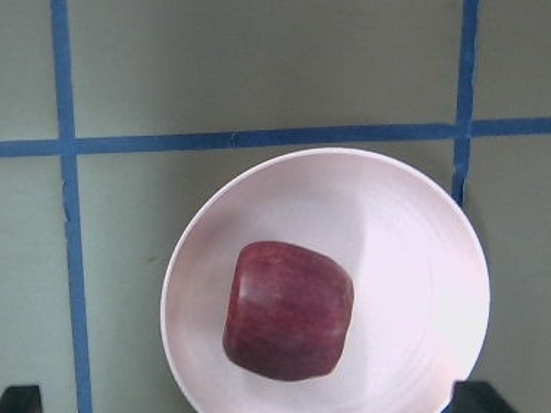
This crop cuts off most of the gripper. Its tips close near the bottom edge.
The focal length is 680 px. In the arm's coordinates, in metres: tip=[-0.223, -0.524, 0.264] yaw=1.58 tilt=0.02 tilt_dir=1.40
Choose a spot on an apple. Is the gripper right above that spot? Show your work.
Apple: at (291, 298)
Spot straight below the gripper: (214, 215)
Gap right in the image ≈ 0.038 m
Gap up in the image ≈ -0.035 m
Image right, in the arm's axes = (cos(yaw), sin(yaw)) = (cos(1.58), sin(1.58)) = (-0.009, 1.000)
Image up, in the arm's axes = (-sin(yaw), cos(yaw)) = (-1.000, -0.009)
Move = gap right × image right + gap up × image up = 0.038 × (-0.009, 1.000) + (-0.035) × (-1.000, -0.009) = (0.035, 0.038) m
Goal = tip + move = (-0.223, -0.524) + (0.035, 0.038) = (-0.188, -0.486) m
Distance to move = √(0.035² + 0.038²) = 0.052 m
Lined up (within 0.02 m)? 0.052 ≥ 0.02, so no
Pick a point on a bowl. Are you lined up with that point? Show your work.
Bowl: at (359, 207)
Spot straight below the gripper: (214, 215)
Gap right in the image ≈ 0.088 m
Gap up in the image ≈ 0.001 m
Image right, in the arm's axes = (cos(yaw), sin(yaw)) = (cos(1.58), sin(1.58)) = (-0.009, 1.000)
Image up, in the arm's axes = (-sin(yaw), cos(yaw)) = (-1.000, -0.009)
Move = gap right × image right + gap up × image up = 0.088 × (-0.009, 1.000) + 0.001 × (-1.000, -0.009) = (-0.002, 0.088) m
Goal = tip + move = (-0.223, -0.524) + (-0.002, 0.088) = (-0.225, -0.436) m
Distance to move = √((-0.002)² + 0.088²) = 0.088 m
Lined up (within 0.02 m)? 0.088 ≥ 0.02, so no
